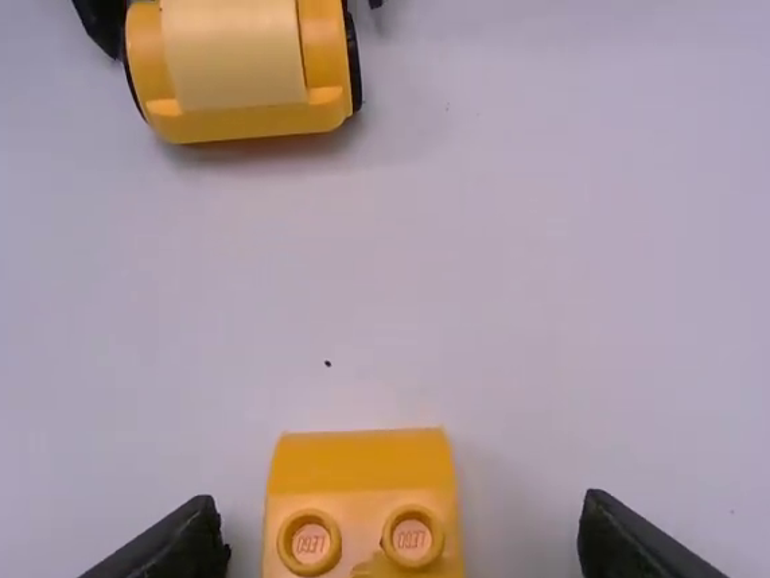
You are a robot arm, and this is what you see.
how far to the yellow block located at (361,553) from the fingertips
1.7 cm
